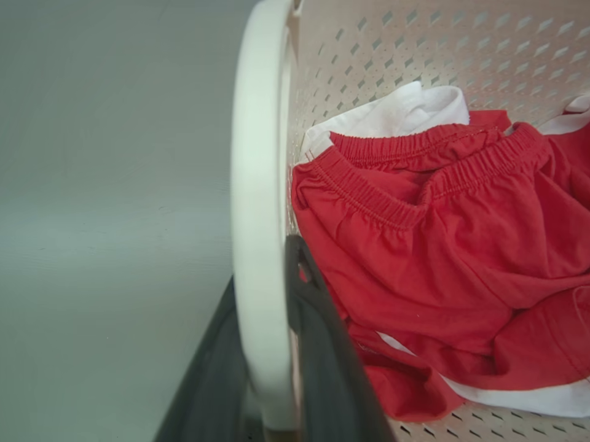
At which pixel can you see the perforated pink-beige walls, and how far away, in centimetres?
(432, 37), 17.2 cm
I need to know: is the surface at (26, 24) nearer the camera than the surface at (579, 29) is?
no
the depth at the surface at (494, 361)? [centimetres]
17.9 cm
